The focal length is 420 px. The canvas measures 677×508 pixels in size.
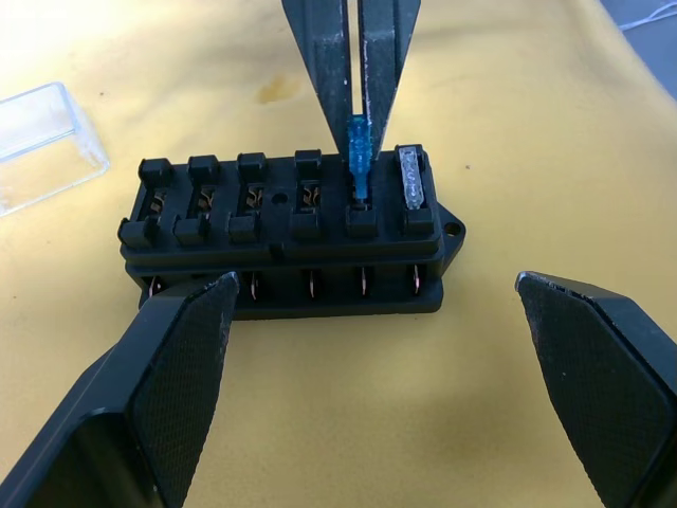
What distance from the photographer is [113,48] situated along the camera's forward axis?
8.23 inches

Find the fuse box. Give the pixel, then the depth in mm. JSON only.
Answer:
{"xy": [287, 238], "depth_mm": 106}

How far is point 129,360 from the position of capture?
62mm

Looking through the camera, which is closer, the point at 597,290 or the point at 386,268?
the point at 597,290

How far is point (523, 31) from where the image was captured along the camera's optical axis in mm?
188

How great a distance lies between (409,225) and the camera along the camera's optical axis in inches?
3.96

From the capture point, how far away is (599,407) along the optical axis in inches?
2.76

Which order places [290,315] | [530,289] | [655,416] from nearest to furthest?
[655,416], [530,289], [290,315]

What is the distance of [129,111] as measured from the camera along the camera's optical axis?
0.586ft

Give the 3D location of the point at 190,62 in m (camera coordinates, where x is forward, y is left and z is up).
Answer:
(0.195, 0.070, 0.092)

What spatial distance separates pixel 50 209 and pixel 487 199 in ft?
0.52

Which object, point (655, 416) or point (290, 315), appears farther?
point (290, 315)

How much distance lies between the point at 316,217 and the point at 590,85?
0.14 metres

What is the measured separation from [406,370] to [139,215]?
84mm

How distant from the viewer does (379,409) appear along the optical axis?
10.5 cm

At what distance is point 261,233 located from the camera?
107 millimetres

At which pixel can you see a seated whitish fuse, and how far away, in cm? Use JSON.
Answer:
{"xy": [409, 178], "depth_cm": 10.6}

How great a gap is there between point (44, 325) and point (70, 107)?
107 mm

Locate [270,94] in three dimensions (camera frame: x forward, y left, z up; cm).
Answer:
(17.7, 2.9, 6.9)
